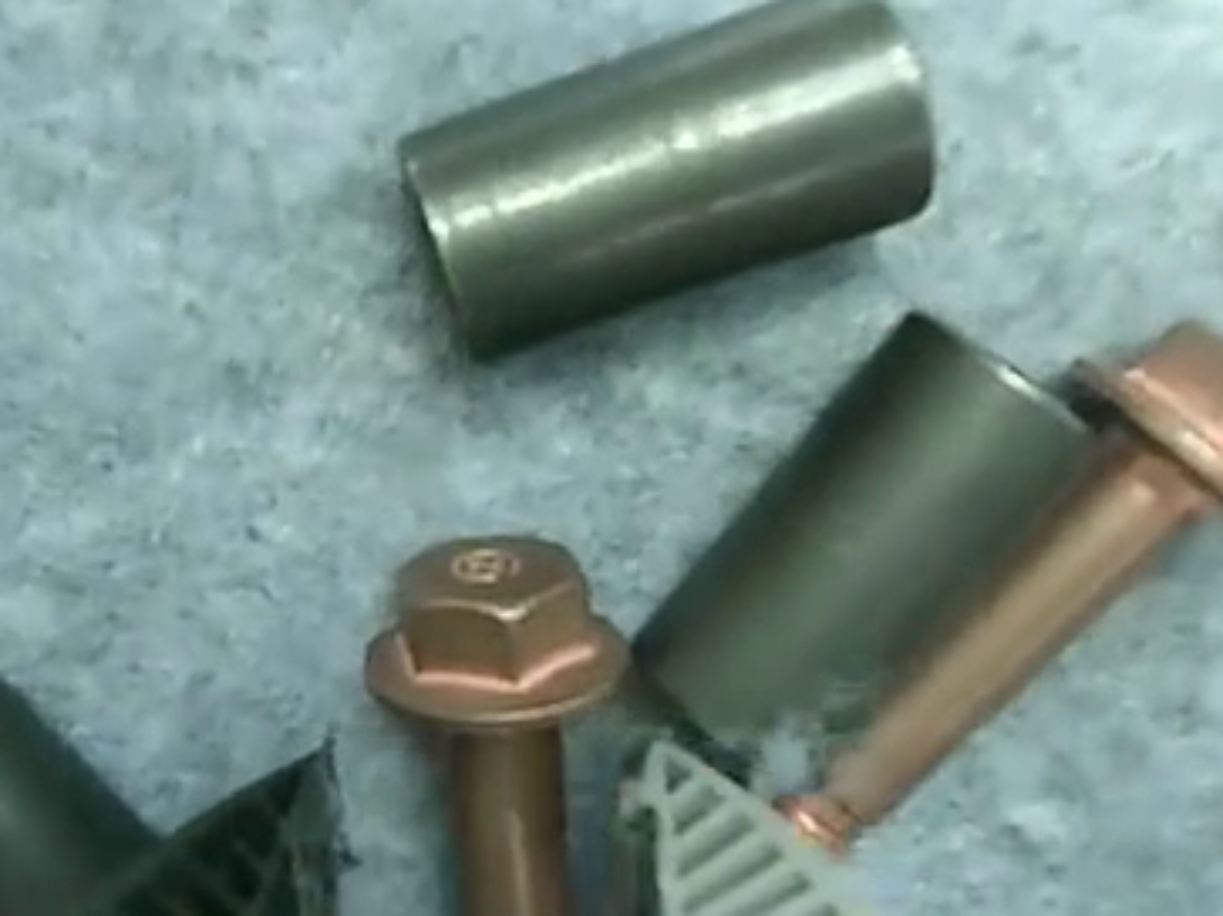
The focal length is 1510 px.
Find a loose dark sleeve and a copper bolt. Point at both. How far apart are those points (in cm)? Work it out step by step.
Loose dark sleeve: pixel (668, 156), depth ≈ 10.6 cm
Copper bolt: pixel (500, 786), depth ≈ 12.3 cm
Difference across the image ≈ 4.8 cm
Depth difference = 12.3 - 10.6 = 1.7 cm
Straight-line distance = √(difference across the image² + depth difference²) = √(4.8² + 1.7²) = 5.1 cm
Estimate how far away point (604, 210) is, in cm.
10.7
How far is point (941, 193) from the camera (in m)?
0.12
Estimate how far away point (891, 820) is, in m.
0.14
